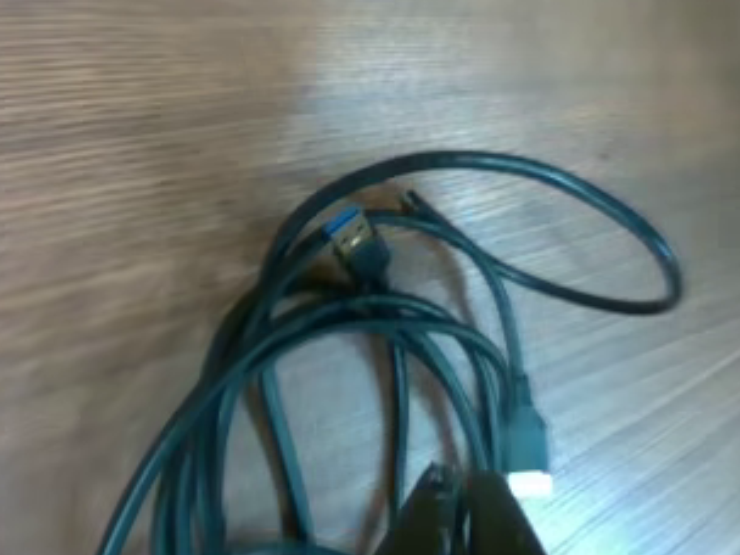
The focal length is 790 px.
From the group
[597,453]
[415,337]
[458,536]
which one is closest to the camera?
[458,536]

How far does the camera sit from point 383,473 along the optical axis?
29.9cm

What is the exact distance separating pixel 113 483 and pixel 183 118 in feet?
0.362

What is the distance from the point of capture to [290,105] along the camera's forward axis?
0.273m

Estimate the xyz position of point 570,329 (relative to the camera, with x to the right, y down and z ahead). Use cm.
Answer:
(9.3, 2.4, 36.0)

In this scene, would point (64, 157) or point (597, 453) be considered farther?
point (597, 453)

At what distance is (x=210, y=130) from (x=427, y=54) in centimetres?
9.7

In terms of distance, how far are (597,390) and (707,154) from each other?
0.158 meters

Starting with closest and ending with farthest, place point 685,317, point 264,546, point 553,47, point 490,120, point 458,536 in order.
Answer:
point 458,536
point 264,546
point 490,120
point 553,47
point 685,317

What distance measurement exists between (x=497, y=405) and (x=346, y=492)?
7.1 centimetres

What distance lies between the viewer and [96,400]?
240mm

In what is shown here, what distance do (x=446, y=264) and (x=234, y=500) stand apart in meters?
0.117

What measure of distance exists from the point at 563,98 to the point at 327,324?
6.61 inches

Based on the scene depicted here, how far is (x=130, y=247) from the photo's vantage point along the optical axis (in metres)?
0.244

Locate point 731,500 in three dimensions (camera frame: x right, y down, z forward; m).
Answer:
(0.211, 0.131, 0.446)

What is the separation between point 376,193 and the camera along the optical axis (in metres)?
0.294

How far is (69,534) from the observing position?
0.237 m

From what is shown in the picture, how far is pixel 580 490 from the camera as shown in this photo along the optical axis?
365 mm

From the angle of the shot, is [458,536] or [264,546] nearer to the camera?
[458,536]

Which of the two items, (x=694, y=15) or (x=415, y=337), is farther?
(x=694, y=15)

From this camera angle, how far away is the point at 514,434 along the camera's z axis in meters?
0.321

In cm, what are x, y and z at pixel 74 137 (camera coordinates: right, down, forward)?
(-8.3, -4.0, 23.4)

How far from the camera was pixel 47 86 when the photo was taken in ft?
0.751
